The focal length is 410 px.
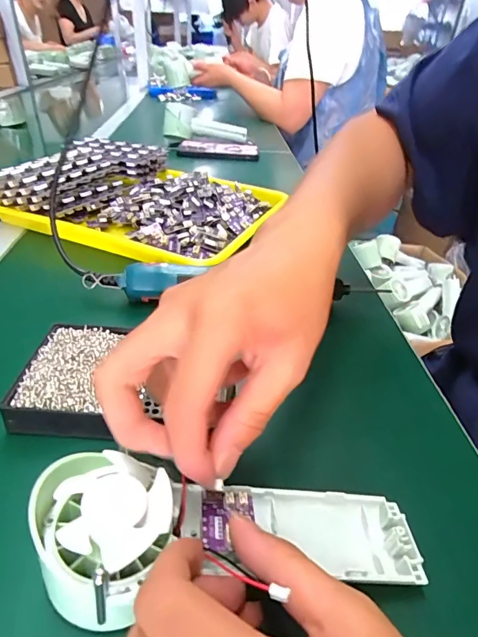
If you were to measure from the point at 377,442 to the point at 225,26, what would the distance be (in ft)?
7.948

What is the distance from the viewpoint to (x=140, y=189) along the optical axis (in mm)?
577

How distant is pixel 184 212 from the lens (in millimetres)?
491

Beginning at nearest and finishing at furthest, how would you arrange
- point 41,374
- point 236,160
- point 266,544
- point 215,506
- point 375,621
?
point 375,621
point 266,544
point 215,506
point 41,374
point 236,160

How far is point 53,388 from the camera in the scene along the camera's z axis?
10.29 inches

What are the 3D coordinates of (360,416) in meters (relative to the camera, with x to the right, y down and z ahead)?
(0.090, 0.073, 0.307)

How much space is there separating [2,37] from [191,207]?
1.349 metres

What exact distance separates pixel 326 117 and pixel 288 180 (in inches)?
13.54

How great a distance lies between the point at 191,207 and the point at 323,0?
0.872 meters

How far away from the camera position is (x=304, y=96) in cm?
107.0

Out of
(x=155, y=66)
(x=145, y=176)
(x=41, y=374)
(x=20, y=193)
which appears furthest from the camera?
(x=155, y=66)

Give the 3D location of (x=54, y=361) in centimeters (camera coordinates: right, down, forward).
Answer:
(-12.7, 3.0, 28.1)

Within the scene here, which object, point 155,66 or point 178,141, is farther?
point 155,66

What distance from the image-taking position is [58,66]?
1.829 m

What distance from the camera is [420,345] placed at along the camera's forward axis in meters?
0.858

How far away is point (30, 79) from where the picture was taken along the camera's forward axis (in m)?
1.622

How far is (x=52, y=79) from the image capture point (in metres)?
1.728

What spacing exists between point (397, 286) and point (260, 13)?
6.258 feet

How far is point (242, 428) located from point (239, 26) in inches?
96.79

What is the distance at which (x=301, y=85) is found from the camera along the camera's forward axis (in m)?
1.045

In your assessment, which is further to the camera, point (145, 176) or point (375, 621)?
point (145, 176)

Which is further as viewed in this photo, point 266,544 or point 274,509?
point 274,509

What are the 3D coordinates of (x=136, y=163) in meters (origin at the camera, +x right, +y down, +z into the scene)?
(-0.144, -0.216, 0.582)
